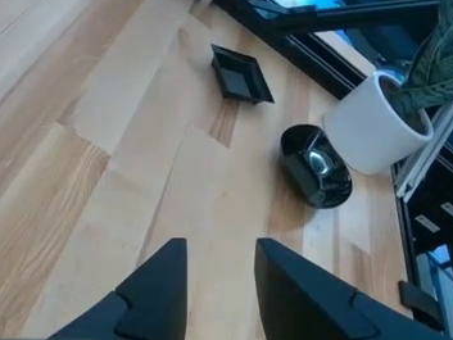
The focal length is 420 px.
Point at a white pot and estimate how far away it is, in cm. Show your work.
Pixel: (372, 139)
Edge pixels: (349, 95), (402, 159)
Size in the image = sqrt((402 - 349)^2 + (159 - 95)^2) = 83 px
True size: about 9.2 cm
Depth = focal length * true size / size in the image = 420 * 9.2 / 83 = 46.6 cm
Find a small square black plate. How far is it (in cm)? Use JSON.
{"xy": [239, 73], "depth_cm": 43.5}
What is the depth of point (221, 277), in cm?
28.9
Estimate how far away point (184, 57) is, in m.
0.40
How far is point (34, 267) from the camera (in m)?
0.22
